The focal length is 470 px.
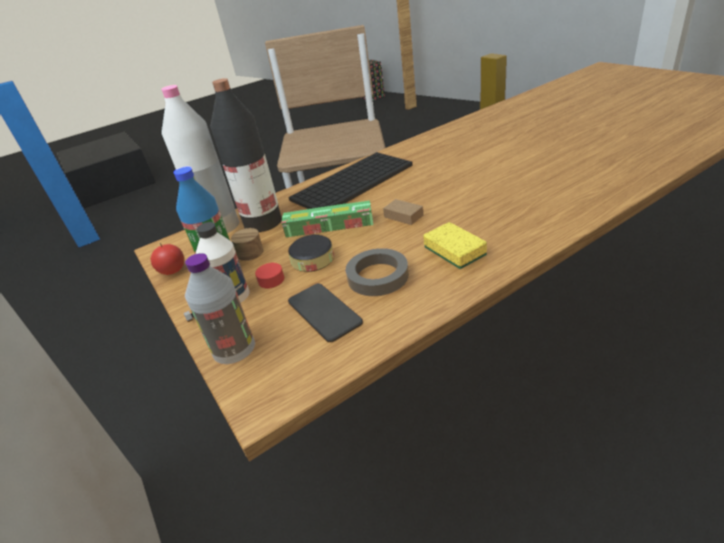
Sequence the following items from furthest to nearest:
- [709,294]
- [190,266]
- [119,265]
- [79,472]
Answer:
[119,265], [709,294], [79,472], [190,266]

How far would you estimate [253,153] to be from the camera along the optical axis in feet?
3.089

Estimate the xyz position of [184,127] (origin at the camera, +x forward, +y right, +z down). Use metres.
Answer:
(0.911, -0.344, -0.279)

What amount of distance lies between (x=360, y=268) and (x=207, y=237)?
0.270 m

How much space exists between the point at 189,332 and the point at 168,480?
768 millimetres

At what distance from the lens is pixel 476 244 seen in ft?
2.719

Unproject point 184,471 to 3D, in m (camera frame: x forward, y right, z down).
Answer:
(1.342, -0.507, 0.572)

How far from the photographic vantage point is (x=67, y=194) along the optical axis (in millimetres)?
2407

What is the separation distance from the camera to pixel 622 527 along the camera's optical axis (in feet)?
3.505

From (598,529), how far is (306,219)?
3.148 ft

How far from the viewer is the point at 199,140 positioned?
3.062ft

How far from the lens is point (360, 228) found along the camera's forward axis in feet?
3.239

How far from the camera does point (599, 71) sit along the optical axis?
1603 mm

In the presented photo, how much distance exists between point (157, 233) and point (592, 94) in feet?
7.074

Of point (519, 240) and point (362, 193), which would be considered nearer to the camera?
point (519, 240)

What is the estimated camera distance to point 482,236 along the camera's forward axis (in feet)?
2.949

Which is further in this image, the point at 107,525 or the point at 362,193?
the point at 362,193
